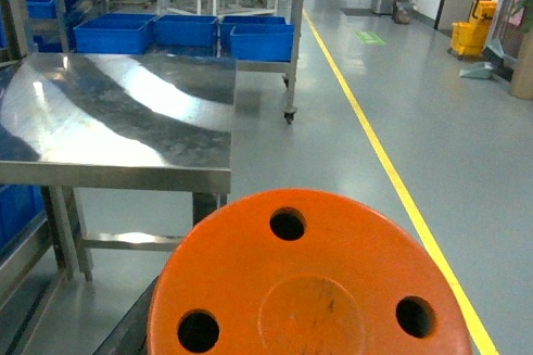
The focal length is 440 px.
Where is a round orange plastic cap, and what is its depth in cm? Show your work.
Position in the image: (304, 320)
Opposite edges: (150, 314), (460, 314)
Size in pixels = 460 - 150 = 310 px
True size: about 4.6 cm
Distance = focal length * true size / size in pixels = 440 * 4.6 / 310 = 6.5 cm
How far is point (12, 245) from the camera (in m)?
1.309
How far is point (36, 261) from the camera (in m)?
1.360
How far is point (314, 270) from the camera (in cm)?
6.6
